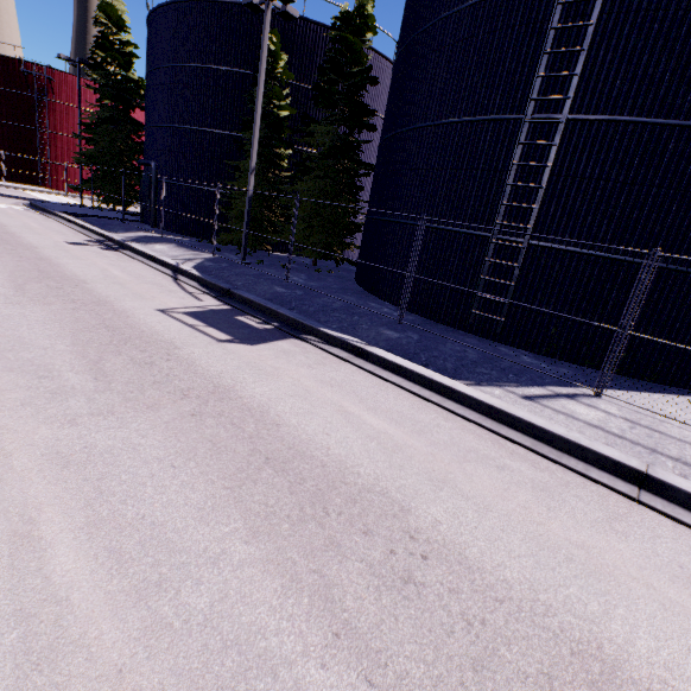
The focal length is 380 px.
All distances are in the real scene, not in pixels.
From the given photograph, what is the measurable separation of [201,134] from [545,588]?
24.9 m

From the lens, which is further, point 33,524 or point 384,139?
point 384,139

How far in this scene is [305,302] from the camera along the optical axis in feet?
39.7

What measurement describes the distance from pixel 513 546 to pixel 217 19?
85.5ft

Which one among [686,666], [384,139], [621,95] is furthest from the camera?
[384,139]

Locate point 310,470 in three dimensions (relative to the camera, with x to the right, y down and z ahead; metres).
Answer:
(-0.39, 1.41, 4.33)

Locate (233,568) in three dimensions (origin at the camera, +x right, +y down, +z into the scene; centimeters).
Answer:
(-88, 174, 304)

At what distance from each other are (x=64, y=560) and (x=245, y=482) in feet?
5.00

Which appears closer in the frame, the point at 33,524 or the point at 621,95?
the point at 33,524

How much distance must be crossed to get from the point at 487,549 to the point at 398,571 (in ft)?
3.29

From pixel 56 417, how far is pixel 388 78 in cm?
2597

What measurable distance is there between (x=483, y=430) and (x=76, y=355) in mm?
6490

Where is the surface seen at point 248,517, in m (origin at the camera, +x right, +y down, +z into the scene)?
(-0.89, 1.58, 3.55)

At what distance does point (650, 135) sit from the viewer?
872 cm

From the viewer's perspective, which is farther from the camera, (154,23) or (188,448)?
(154,23)

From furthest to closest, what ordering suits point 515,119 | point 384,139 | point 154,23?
point 154,23 > point 384,139 > point 515,119

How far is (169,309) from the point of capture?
9070 millimetres

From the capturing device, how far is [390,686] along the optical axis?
96.7 inches

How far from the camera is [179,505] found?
11.6ft

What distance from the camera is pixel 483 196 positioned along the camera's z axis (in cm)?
1087

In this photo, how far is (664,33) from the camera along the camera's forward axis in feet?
27.0

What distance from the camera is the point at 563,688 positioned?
2.63m

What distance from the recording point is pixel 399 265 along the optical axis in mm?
13566
